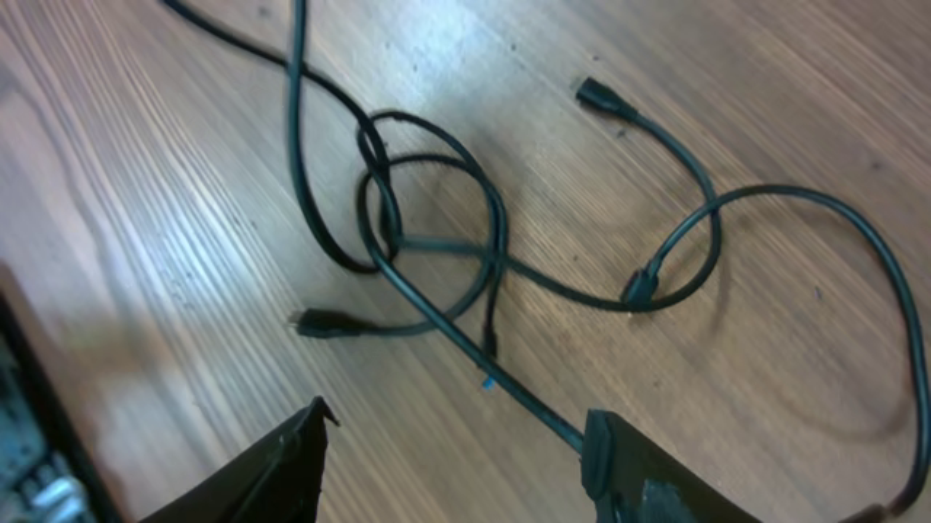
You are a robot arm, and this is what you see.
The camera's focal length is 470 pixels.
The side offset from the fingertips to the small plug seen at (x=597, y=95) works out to 0.085 m right.
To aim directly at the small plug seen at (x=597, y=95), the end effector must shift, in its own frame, up.
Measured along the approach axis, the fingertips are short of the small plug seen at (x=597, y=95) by 0.243 m.
